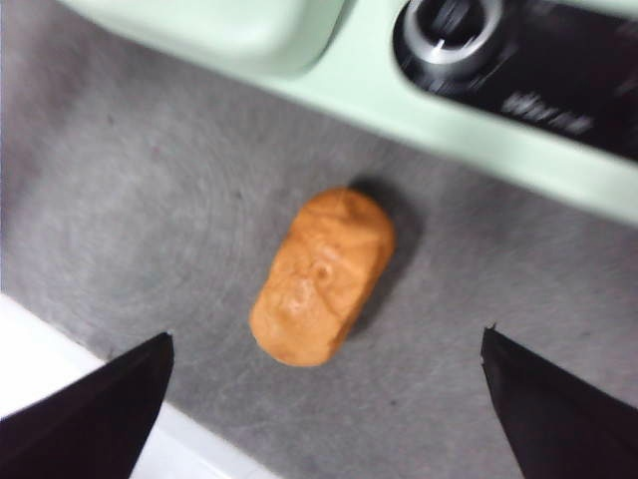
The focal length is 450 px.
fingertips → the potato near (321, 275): 0.08 m.
